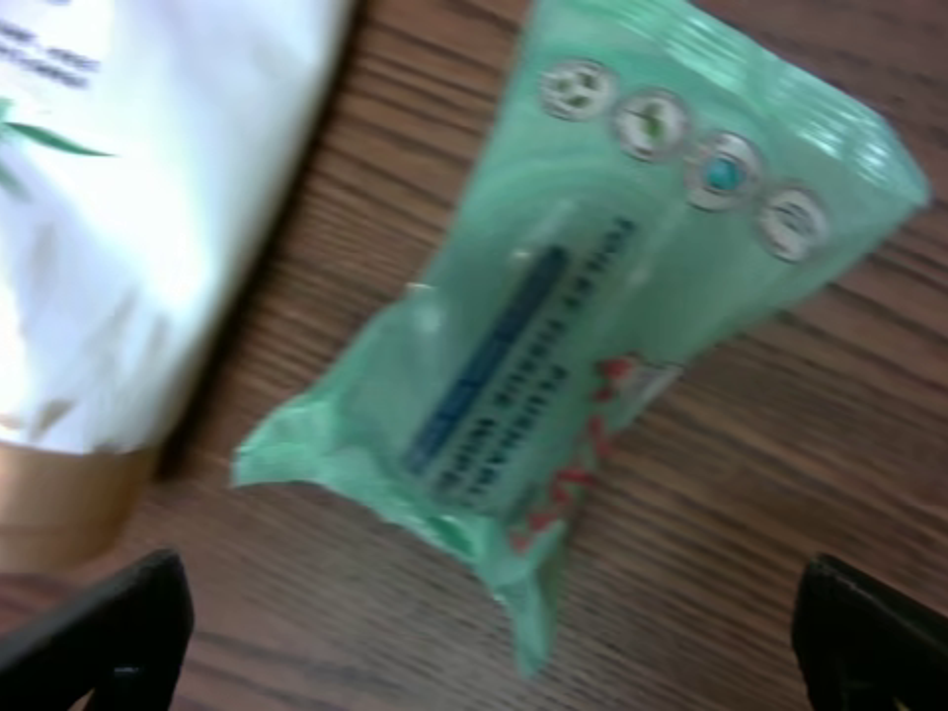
> Operator question: is the teal packet at (688, 184) to the gripper's left in this view?
no
> How far does the hand have to reach forward to get level with the teal packet at (688, 184)? Give it in centimetres. Roughly is fine.
4
> Vertically, in the gripper's view, how far is the teal packet at (688, 184) from the jaws' center line? Give it in centimetres. Roughly is fine.
5 up
